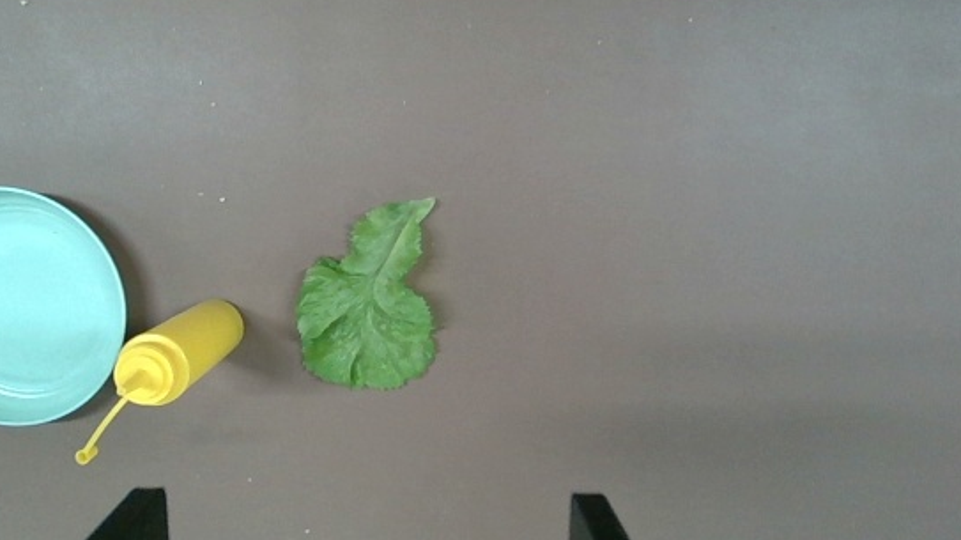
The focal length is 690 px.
Prompt: If the yellow squeeze bottle @ (165, 358) were knocked straight sideways toward the farther of the photo's left and right edges, which edge would it head for, left or right?
Response: right

Prompt: If the image were rotated 180 degrees in its own plane, which side of the green lettuce leaf @ (367, 328) would the yellow squeeze bottle @ (165, 358) be on, left or right?
Response: right

